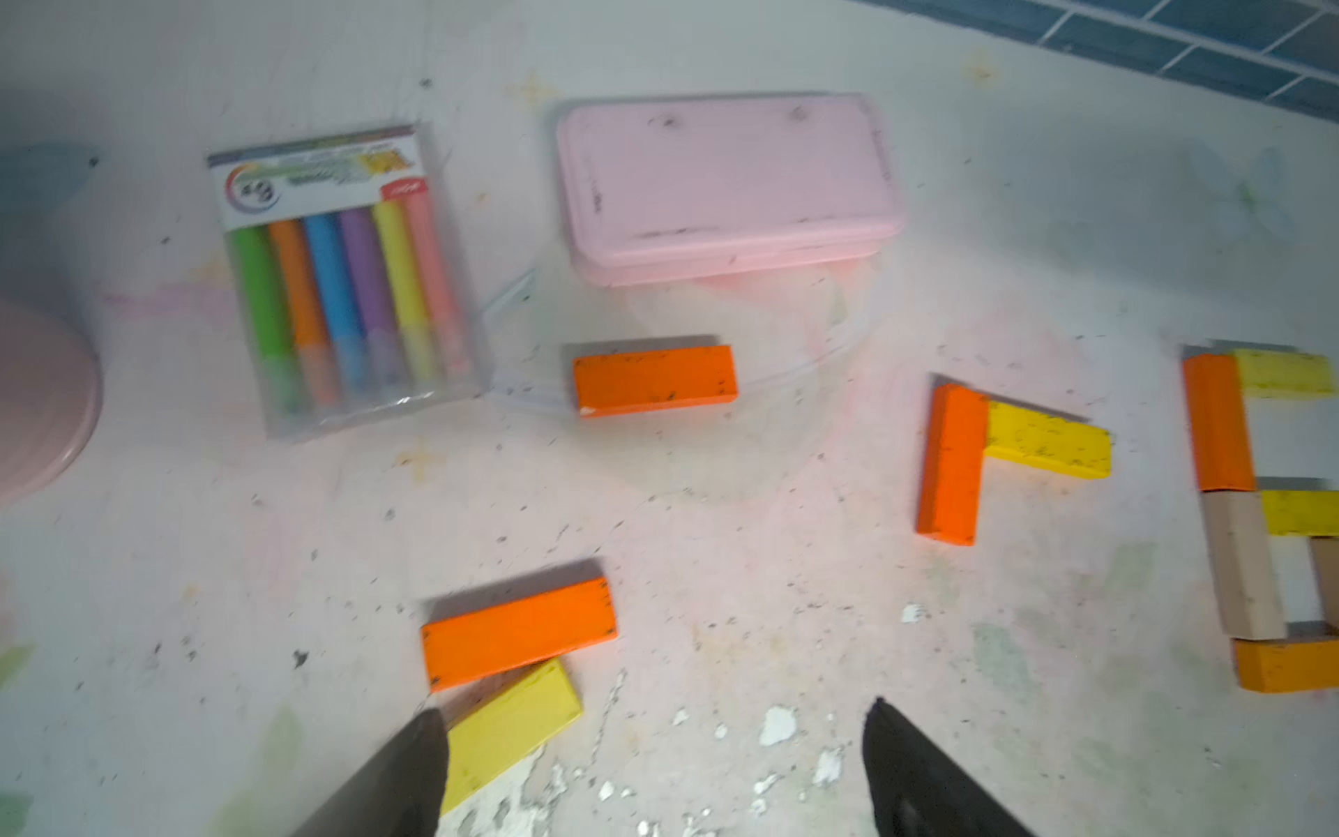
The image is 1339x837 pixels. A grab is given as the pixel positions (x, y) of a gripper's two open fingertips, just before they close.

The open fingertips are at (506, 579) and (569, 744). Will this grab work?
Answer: Yes

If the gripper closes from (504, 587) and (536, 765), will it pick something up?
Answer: Yes

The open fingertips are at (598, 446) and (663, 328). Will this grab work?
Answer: Yes

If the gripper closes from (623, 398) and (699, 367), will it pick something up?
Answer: No

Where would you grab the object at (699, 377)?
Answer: [[650, 336], [662, 430]]

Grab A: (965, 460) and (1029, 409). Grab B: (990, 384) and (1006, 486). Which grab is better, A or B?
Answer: B

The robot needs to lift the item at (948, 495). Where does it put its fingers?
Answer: [[1009, 480], [1014, 397]]

